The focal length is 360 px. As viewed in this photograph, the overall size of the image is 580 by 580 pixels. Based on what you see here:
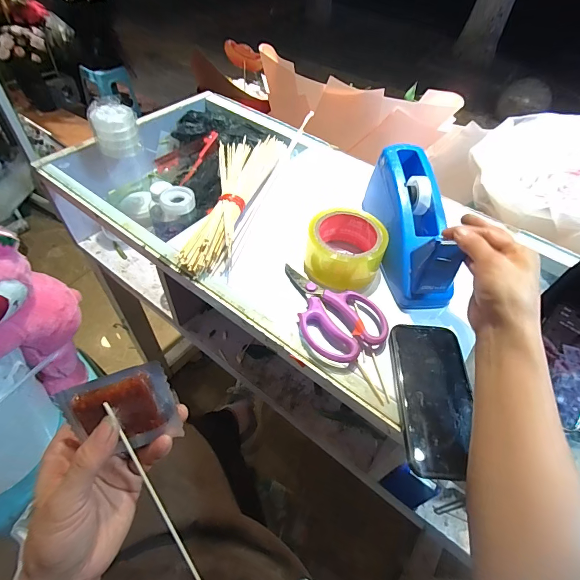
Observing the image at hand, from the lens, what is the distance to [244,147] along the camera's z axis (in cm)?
64.0

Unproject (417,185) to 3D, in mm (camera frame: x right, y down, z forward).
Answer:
(161, -132, 449)

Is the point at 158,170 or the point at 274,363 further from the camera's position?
the point at 158,170

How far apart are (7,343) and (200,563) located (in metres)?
0.377

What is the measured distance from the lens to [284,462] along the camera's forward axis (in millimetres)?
1034

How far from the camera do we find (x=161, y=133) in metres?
0.728

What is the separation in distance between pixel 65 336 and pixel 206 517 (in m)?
0.348

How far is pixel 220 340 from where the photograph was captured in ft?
1.934

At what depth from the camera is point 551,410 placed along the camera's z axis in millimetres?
268

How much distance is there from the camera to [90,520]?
22.6 centimetres

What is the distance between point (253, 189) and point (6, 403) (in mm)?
473

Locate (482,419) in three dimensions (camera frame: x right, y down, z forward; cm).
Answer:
(15.8, 10.6, 29.0)

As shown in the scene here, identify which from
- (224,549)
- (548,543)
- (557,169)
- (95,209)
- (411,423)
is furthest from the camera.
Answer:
(557,169)

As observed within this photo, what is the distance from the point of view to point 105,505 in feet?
0.834

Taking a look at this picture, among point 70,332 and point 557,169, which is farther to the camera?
point 557,169

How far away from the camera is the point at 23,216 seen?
1533mm

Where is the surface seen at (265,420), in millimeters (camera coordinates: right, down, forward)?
(-75, 402, 1098)

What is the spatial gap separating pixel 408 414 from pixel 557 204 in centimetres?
61.5

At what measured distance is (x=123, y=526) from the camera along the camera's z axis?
0.841ft

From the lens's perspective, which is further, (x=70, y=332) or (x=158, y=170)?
(x=158, y=170)

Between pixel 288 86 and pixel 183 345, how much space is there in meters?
0.805

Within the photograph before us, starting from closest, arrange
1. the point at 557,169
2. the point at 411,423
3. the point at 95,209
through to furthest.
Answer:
1. the point at 411,423
2. the point at 95,209
3. the point at 557,169

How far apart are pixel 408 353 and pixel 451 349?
2.03 inches
